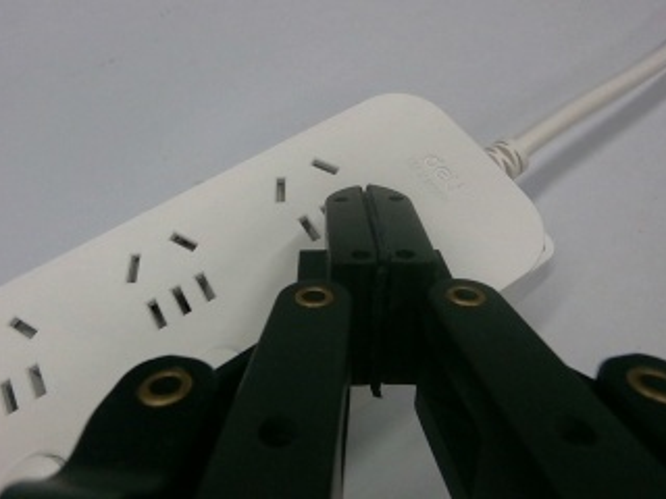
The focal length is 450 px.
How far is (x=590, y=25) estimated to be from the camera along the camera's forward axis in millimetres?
191

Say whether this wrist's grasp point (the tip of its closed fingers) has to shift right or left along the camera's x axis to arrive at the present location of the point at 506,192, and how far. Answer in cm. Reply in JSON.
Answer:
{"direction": "right", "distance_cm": 3.6}

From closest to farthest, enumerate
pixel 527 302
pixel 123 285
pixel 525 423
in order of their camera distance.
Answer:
pixel 525 423 < pixel 123 285 < pixel 527 302

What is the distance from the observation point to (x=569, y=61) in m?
0.182

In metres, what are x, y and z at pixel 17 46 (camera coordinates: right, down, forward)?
(-0.142, -0.092, 0.202)

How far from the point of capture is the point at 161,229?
0.389 ft

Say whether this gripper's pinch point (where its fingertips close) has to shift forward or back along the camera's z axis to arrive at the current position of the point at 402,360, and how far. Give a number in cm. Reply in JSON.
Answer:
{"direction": "back", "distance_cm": 2.6}

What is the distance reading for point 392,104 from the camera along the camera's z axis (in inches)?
5.28

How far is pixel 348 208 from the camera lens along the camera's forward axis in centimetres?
9.8

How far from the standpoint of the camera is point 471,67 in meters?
0.183

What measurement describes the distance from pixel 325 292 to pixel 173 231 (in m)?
0.060

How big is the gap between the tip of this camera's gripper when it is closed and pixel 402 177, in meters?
0.026

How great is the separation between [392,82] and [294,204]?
0.292 ft

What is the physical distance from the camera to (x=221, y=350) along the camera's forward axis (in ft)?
0.339

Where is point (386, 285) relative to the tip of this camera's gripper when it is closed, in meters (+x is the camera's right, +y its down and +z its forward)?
(0.000, 0.005, -0.030)

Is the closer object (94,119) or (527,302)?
(527,302)

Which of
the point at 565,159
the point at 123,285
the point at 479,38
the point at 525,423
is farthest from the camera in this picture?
the point at 479,38

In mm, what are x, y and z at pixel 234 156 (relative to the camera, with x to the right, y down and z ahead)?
(-37, -34, 167)

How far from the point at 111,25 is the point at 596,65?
21.1 centimetres

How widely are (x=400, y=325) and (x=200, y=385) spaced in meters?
0.037

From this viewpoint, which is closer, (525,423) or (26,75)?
(525,423)

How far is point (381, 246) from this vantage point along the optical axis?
8.6 centimetres

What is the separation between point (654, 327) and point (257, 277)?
0.116 meters

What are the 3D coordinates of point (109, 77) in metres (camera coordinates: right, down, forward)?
(-0.095, -0.073, 0.190)

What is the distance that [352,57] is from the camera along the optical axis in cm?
18.9

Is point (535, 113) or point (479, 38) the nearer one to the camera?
point (535, 113)

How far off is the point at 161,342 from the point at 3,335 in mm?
39
